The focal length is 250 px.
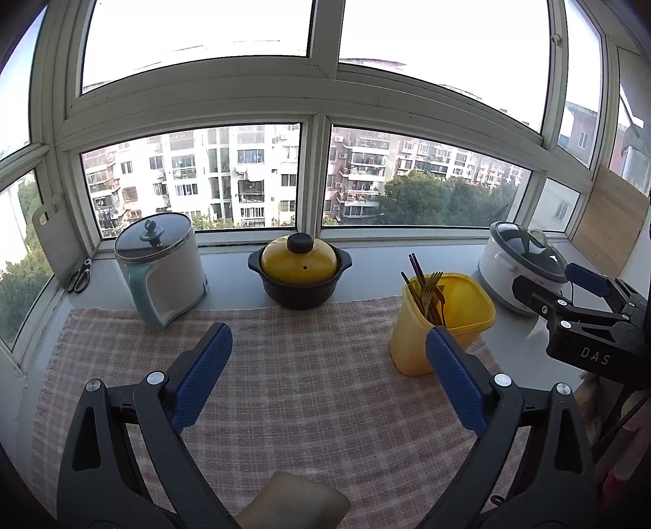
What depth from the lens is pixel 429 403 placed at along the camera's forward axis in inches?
12.71

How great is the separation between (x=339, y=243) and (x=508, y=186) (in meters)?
0.698

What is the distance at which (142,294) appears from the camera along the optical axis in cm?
31.0

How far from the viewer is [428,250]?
70.3cm

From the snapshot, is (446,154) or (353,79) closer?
(353,79)

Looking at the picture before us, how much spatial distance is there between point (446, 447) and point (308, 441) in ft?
0.671

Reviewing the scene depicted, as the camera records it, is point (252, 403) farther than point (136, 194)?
No

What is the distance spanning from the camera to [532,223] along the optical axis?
809 millimetres

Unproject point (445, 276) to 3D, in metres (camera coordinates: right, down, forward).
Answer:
(0.196, 0.033, 0.378)

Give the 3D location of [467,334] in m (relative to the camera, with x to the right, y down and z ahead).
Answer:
(0.190, 0.105, 0.288)

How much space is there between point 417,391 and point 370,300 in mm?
215

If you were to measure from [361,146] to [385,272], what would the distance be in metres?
0.318

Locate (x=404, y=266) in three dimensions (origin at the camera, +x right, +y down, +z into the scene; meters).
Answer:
(0.202, 0.024, 0.628)

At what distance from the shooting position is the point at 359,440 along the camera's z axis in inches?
10.90

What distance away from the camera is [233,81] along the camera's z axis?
1.240ft

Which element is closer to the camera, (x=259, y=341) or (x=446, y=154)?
(x=259, y=341)

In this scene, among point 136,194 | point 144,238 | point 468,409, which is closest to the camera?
point 468,409

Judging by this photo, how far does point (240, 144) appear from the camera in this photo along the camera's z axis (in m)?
0.517

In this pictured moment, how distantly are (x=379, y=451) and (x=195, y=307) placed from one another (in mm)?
415

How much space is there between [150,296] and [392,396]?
0.420 m

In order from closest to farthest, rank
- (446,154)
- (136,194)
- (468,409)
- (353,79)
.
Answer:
1. (468,409)
2. (353,79)
3. (136,194)
4. (446,154)

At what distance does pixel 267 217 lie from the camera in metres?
0.649

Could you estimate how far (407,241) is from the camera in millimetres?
727
